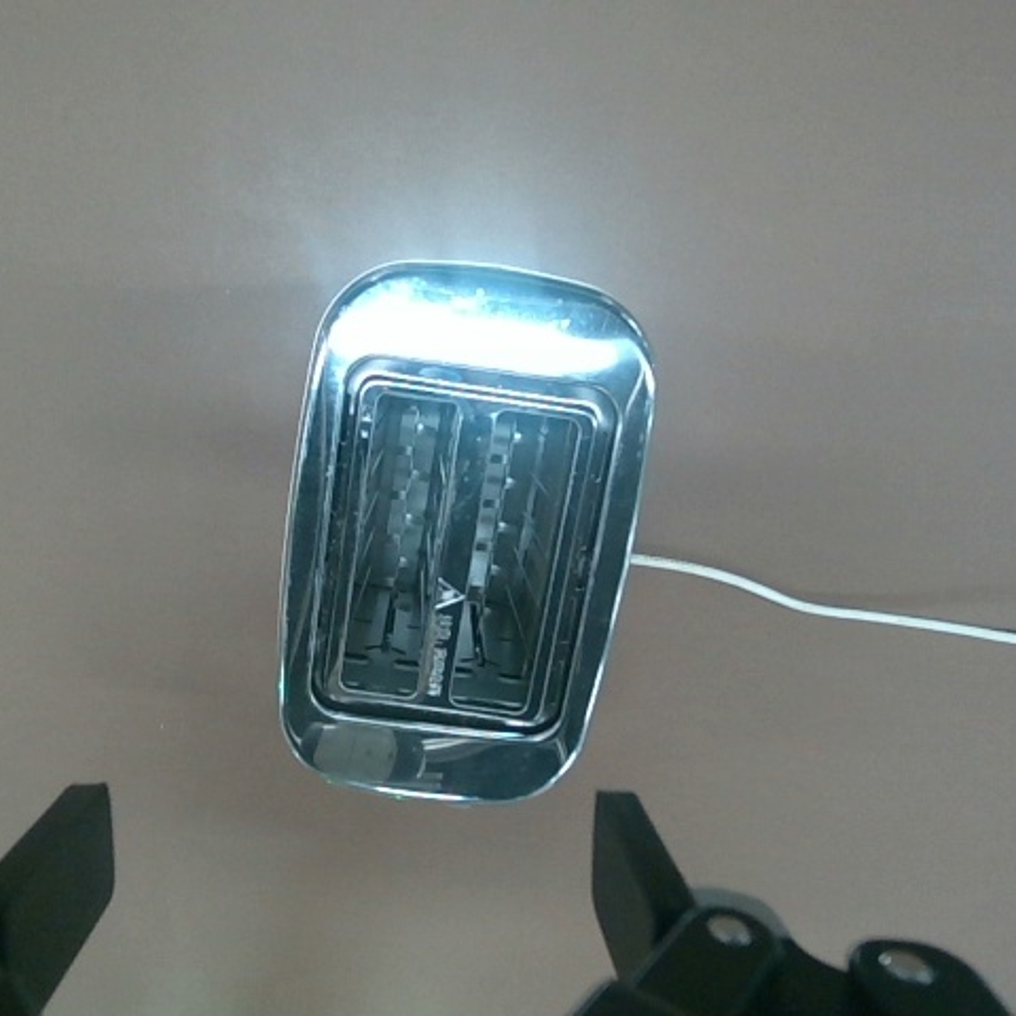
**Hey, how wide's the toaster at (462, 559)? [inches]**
The real-world width of the toaster at (462, 559) is close to 6 inches.

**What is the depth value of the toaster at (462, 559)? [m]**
Looking through the camera, the toaster at (462, 559) is about 0.37 metres away.

